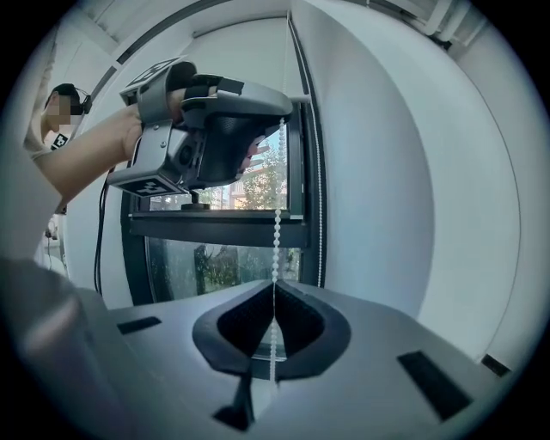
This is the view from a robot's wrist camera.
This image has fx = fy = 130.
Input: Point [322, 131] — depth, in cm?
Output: about 27.2 cm
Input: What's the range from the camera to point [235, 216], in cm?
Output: about 32.8 cm
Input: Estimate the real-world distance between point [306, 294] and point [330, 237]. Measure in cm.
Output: about 20.3 cm
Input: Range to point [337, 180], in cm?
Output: about 22.2 cm
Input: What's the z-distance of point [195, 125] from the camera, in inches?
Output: about 3.9 in
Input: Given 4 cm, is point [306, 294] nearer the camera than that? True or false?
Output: false
